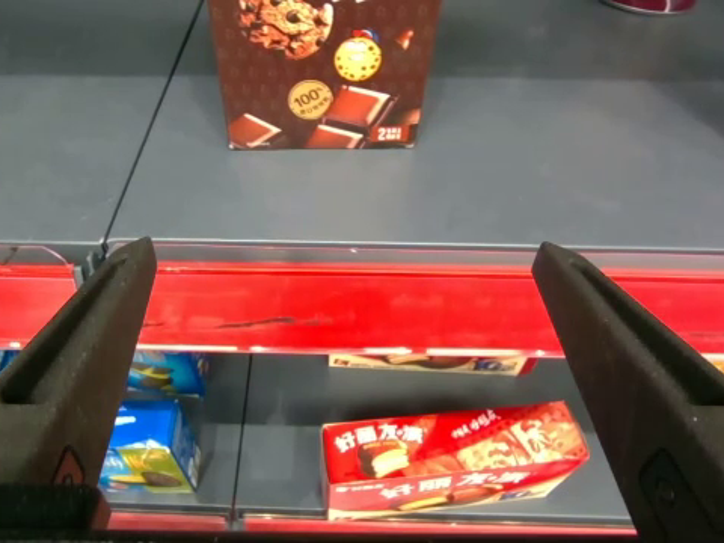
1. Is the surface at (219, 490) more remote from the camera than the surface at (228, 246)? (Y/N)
Y
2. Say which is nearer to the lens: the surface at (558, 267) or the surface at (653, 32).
The surface at (558, 267)
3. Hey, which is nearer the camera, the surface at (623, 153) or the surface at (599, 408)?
The surface at (599, 408)
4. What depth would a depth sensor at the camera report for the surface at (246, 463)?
Approx. 55.4 cm
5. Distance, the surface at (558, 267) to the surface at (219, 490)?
Approx. 52.5 cm
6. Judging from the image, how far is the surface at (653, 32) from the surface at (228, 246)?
Approx. 40.0 cm
